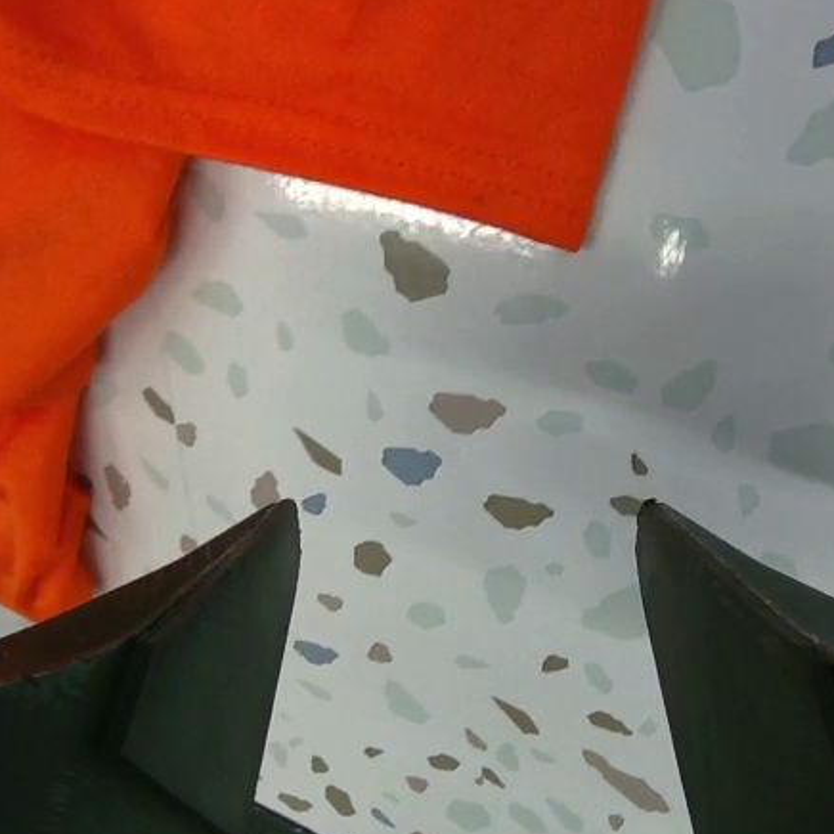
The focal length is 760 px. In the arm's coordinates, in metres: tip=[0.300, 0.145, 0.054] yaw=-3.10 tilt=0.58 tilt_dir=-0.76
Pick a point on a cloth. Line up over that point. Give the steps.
Cloth: pixel (29, 102)
Going straight down, the gripper lands at: (541, 429)
Offset right in the picture ≈ -0.111 m
Offset up in the picture ≈ 0.074 m
Picture right, in the arm's axes = (cos(yaw), sin(yaw)) = (cos(-3.10), sin(-3.10)) = (-0.999, -0.042)
Picture up, in the arm's axes = (-sin(yaw), cos(yaw)) = (0.042, -0.999)
Move = offset right · picture right + offset up · picture up = -0.111 · (-0.999, -0.042) + 0.074 · (0.042, -0.999) = (0.114, -0.069) m
Goal = tip + move = (0.300, 0.145) + (0.114, -0.069) = (0.414, 0.076) m
Length of the move = √(0.114² + (-0.069)²) = 0.133 m
Already lined up (within 0.02 m)? 0.133 ≥ 0.02, so no
